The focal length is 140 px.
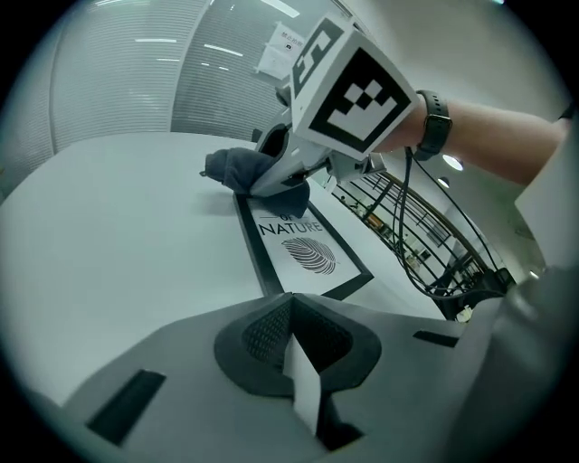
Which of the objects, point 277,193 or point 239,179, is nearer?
point 239,179

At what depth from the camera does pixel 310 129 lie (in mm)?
73

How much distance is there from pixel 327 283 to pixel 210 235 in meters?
0.139

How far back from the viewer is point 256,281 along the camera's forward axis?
0.117 metres

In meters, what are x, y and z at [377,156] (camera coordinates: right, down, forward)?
(0.109, -0.092, 0.145)

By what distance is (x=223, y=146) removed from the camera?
0.415 meters

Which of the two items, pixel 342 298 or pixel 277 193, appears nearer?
pixel 342 298

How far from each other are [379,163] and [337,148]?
96 mm

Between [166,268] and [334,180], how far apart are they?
2.536 metres

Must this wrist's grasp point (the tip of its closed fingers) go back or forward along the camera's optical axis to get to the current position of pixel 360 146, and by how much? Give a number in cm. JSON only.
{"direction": "back", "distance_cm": 2.1}

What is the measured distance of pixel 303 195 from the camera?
0.622 feet

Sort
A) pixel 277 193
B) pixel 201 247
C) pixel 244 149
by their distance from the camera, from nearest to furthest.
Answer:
pixel 201 247 → pixel 244 149 → pixel 277 193

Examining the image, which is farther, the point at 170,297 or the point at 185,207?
the point at 185,207

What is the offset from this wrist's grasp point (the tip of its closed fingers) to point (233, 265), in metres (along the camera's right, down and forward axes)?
(-0.062, -0.019, 0.011)

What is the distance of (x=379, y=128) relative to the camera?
0.245 feet

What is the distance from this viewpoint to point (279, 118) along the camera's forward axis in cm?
14.2

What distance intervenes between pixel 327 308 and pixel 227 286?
0.266ft

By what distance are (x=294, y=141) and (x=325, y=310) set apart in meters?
0.141

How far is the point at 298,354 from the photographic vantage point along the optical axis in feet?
0.286

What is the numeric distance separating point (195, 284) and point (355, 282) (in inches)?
7.09

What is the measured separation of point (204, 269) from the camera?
0.347ft

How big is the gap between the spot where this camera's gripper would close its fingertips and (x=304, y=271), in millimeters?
37

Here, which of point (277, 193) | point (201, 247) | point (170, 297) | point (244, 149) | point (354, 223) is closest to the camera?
point (170, 297)

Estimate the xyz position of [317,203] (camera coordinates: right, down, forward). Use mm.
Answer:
(63, -59, 318)

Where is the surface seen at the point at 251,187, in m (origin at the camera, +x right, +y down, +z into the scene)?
(-0.052, -0.054, 0.171)

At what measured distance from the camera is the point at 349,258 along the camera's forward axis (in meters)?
0.199

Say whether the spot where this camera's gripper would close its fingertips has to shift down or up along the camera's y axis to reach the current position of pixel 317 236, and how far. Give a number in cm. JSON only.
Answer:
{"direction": "up", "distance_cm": 4.1}
